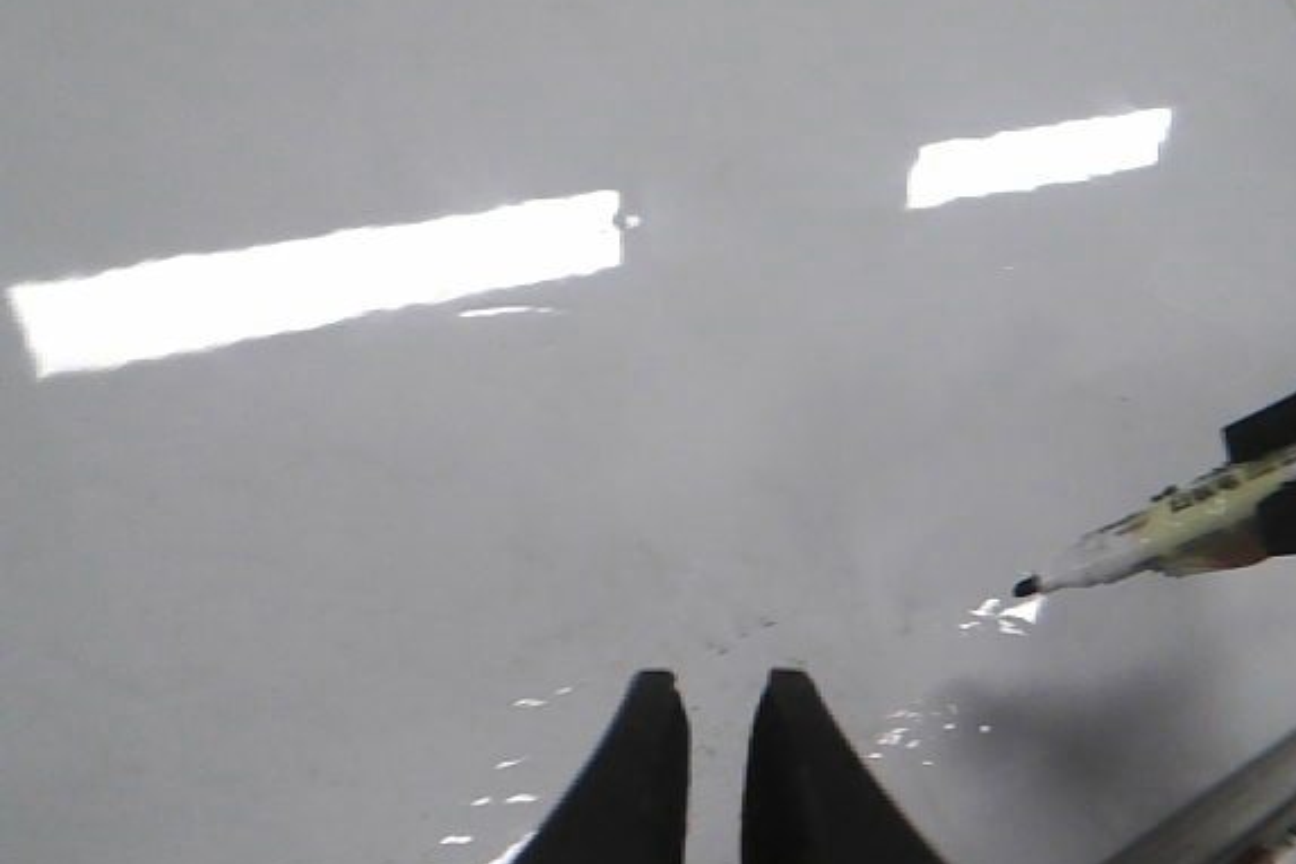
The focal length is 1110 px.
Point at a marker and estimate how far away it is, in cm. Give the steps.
Position in the image: (1193, 530)
Opposite edges: (1221, 467), (1258, 559)
Span in the image = √((1258 - 1221)² + (559 - 467)²) = 99 px
Actual span ≈ 2.6 cm
Depth = focal length · actual span / span in the image = 1110 · 2.6 / 99 = 29.2 cm
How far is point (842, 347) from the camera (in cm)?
38.5
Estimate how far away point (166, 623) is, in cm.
25.7
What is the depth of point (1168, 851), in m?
0.38
